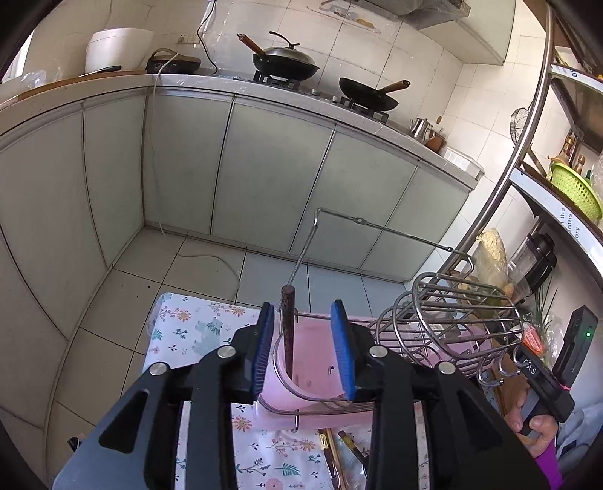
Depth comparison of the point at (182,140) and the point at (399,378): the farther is the point at (182,140).
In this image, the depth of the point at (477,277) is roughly 533 millimeters.
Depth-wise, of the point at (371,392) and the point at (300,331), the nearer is the point at (371,392).
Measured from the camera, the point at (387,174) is 898 millimeters away.
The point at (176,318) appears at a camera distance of 287 millimeters.
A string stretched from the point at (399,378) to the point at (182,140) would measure 989 millimeters.
